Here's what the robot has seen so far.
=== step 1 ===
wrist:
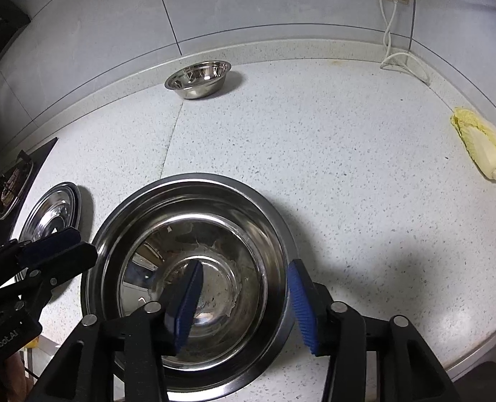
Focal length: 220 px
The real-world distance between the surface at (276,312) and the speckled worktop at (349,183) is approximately 15.6cm.
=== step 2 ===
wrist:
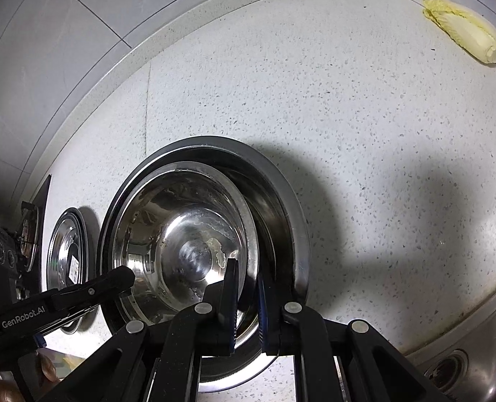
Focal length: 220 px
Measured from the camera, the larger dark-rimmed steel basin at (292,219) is 11.1cm away.
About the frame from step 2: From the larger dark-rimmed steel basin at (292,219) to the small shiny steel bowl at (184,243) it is 9.2cm.
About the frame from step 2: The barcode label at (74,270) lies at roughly 24.9cm from the camera.
